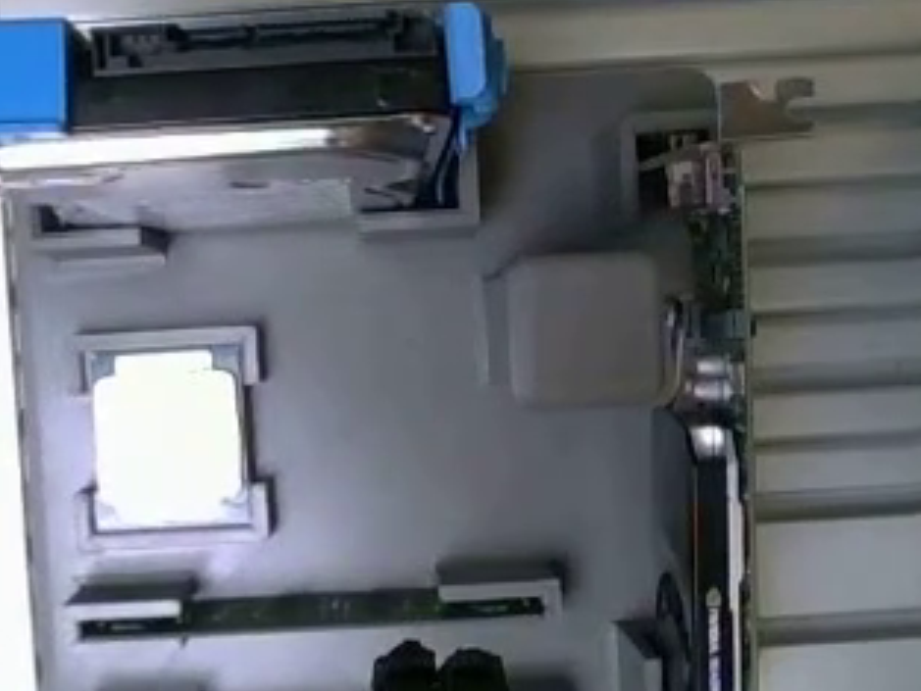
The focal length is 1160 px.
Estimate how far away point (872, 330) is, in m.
0.357
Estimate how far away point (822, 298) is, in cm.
35.7
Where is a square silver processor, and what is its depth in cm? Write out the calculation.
Pixel: (178, 486)
Opposite edges: (164, 330), (175, 548)
Size in pixels = sqrt((175 - 164)**2 + (548 - 330)**2) = 218 px
Physical size ~ 6.5 cm
Distance = focal length * physical size / size in pixels = 1160 * 6.5 / 218 = 34.6 cm
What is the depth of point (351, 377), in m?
0.355
